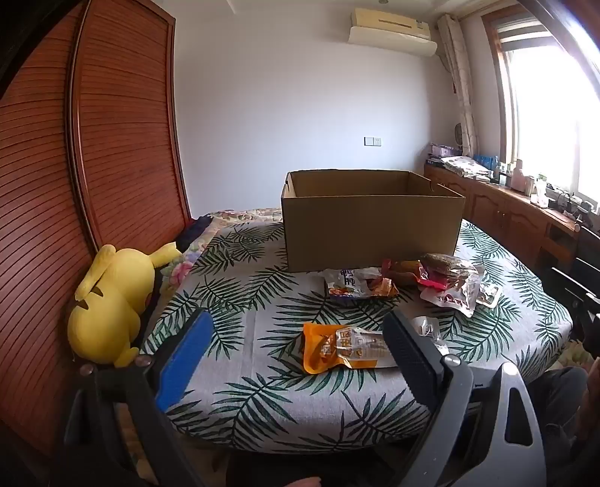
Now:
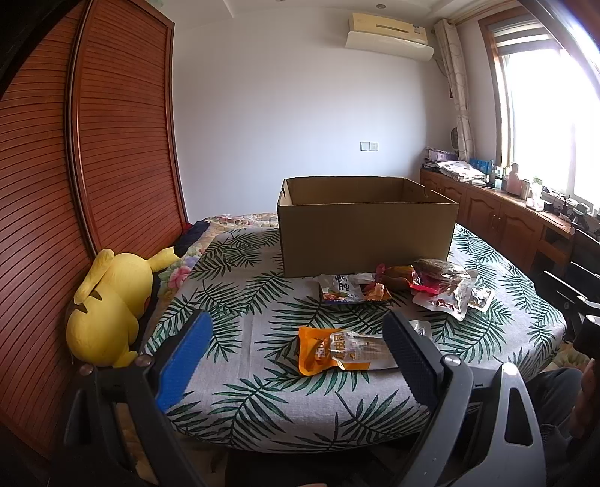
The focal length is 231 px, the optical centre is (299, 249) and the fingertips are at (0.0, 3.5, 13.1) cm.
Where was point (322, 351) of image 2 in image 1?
[328, 348]
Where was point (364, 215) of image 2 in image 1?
[370, 206]
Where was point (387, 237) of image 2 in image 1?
[394, 231]
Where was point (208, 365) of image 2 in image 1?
[209, 363]
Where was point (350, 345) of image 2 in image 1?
[356, 342]
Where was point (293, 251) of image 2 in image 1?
[297, 245]
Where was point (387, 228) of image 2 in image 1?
[393, 221]
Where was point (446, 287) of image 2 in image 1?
[454, 282]
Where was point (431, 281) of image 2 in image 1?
[438, 276]
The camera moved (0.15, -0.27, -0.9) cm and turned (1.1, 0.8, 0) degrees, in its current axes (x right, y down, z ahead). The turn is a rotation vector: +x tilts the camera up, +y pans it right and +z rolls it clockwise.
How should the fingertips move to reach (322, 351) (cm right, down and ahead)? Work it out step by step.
Match in image 1: (328, 348)
Lens distortion: small
Corrected for the turn = (328, 348) rotated by (-1.1, -0.8, 0) degrees = (325, 353)
Shift in x = 325 - 322 = 3 px, too small to triangulate
Depth by eye ~ 21.6 cm
Right of the camera ~ 2.4 cm
Down from the camera ~ 10.3 cm
Offset = (right, down, depth) - fingertips = (2.4, 10.3, 21.6) - (0.0, 3.5, 13.1) = (2.4, 6.8, 8.5) cm
Would closing now pinch that exact spot? no
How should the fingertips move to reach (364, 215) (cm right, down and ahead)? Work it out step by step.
Match in image 1: (370, 206)
Lens distortion: small
Corrected for the turn = (370, 206) rotated by (-1.1, -0.8, 0) degrees = (366, 211)
Shift in y = 211 - 215 = -4 px, too small to triangulate
Depth by eye ~ 33.0 cm
Right of the camera ~ 9.7 cm
Down from the camera ~ -5.0 cm
Offset = (right, down, depth) - fingertips = (9.7, -5.0, 33.0) - (0.0, 3.5, 13.1) = (9.7, -8.5, 19.9) cm
Would closing now pinch that exact spot? no
